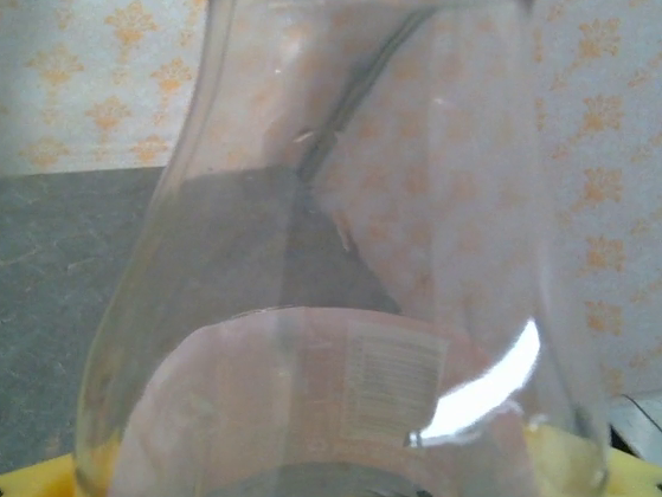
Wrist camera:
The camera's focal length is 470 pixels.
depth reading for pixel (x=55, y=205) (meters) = 0.58
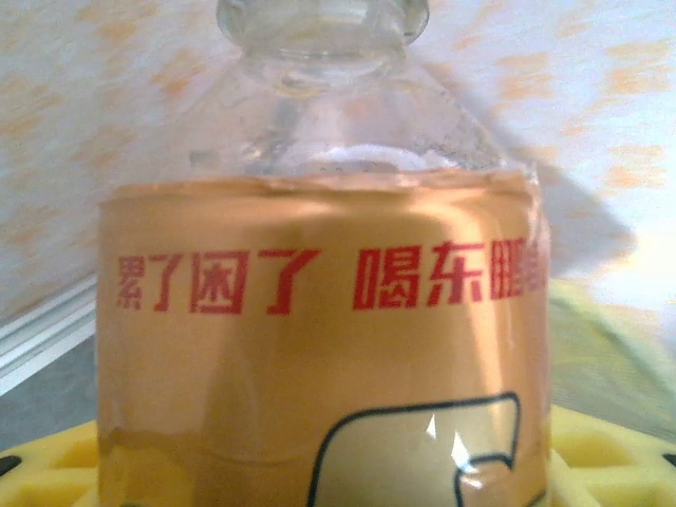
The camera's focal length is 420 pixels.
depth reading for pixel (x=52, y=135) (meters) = 0.31
